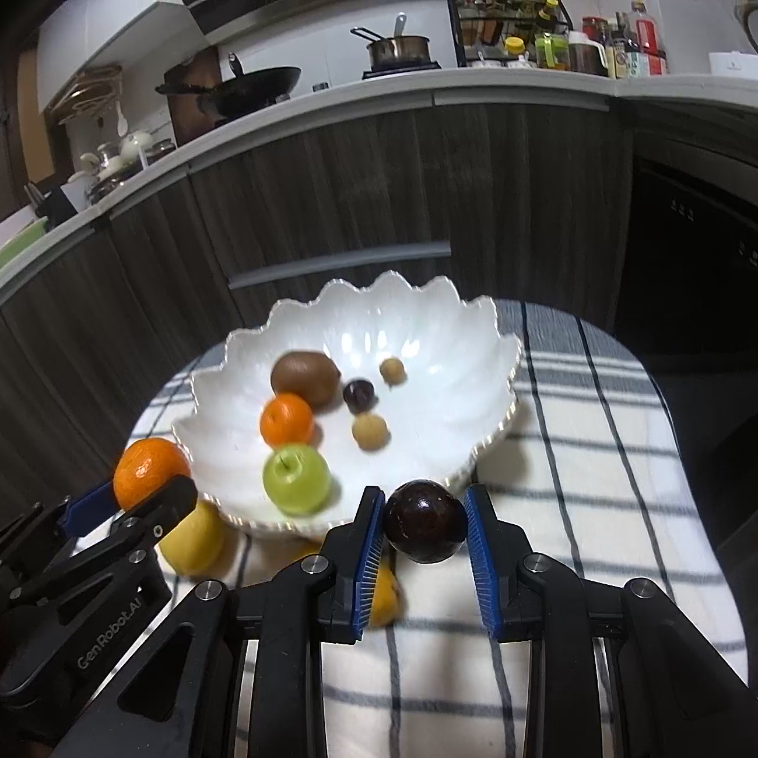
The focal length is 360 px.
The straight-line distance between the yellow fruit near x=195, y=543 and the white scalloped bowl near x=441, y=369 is 251 millimeters.
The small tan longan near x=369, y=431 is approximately 27 millimeters in width.
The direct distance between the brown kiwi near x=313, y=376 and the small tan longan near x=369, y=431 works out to 73 millimeters.
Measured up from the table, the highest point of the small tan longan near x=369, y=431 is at 31 millimeters.
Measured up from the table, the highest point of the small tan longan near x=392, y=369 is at 29 millimeters.
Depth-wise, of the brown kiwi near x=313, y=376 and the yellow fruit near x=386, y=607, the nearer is the yellow fruit.
